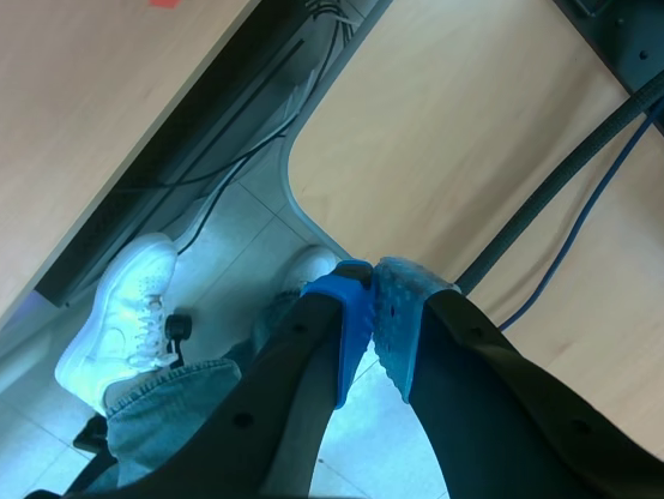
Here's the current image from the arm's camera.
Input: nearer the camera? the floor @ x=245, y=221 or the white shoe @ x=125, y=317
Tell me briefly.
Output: The white shoe is closer to the camera.
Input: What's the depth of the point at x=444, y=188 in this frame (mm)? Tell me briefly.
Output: 379 millimetres.
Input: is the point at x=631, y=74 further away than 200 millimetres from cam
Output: yes
